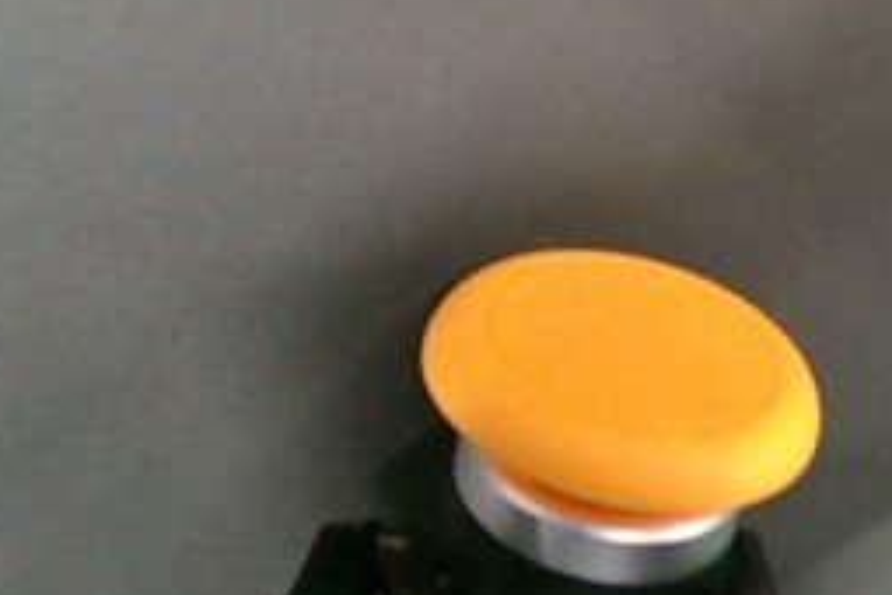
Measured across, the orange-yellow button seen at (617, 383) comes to 4.1 cm.
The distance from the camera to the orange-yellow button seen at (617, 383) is 13.5 cm.
